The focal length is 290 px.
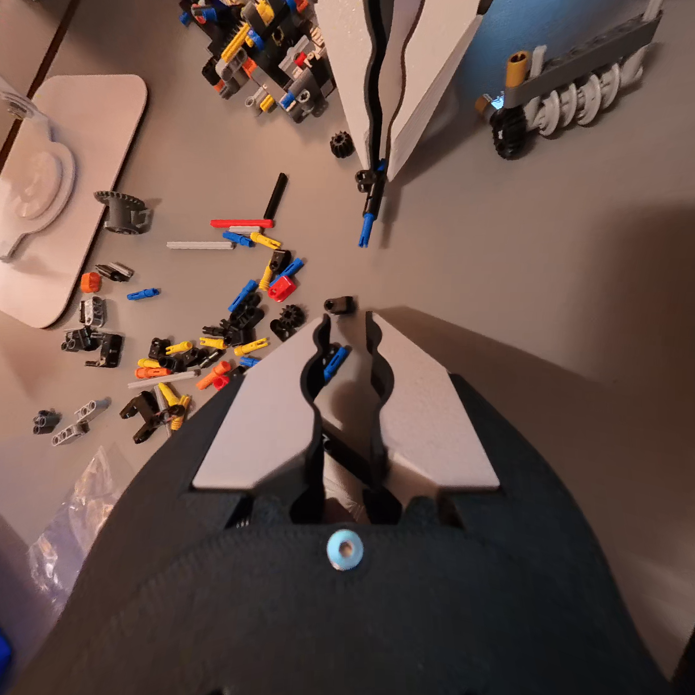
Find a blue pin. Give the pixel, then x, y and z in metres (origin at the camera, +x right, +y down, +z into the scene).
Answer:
(335, 362), at (-0.006, 0.008, 0.153)

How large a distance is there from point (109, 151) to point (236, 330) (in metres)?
0.212

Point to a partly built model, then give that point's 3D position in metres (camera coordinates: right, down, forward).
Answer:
[263, 56], at (-0.056, -0.195, 0.196)

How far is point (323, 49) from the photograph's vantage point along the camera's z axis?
169mm

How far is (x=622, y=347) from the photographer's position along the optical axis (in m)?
0.121

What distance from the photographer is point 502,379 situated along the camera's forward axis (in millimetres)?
133

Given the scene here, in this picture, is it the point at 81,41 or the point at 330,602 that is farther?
the point at 81,41

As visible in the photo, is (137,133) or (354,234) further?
(137,133)

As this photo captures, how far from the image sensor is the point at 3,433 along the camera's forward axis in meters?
0.235

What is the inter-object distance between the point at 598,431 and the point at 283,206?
201mm

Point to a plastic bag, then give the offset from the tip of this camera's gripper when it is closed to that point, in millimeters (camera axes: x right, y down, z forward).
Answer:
(75, 508), offset (-180, 122, 41)

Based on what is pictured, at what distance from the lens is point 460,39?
0.342 ft

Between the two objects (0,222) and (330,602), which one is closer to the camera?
(330,602)

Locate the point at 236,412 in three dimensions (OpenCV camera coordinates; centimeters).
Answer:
(-3.1, 1.8, 8.0)

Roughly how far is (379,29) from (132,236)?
0.212 m

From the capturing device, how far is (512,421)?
13.0 centimetres

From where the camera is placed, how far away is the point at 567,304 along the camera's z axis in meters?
0.129

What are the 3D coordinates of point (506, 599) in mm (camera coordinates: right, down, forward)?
(24, 38, 44)

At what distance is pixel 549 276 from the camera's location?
13.3cm

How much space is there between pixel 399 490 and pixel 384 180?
14.6cm

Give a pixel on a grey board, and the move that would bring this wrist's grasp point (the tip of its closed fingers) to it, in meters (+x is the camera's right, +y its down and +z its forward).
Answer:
(109,134), offset (-0.201, -0.164, 0.094)

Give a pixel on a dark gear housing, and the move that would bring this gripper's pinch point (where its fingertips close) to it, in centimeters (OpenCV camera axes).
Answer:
(120, 210), offset (-16.0, -8.1, 5.4)

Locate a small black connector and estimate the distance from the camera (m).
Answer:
[338, 304], 0.156 m
